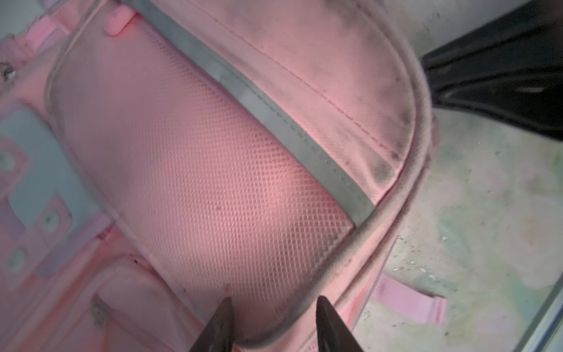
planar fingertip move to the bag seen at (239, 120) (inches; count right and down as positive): (-1, -3)
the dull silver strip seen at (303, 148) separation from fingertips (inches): 3
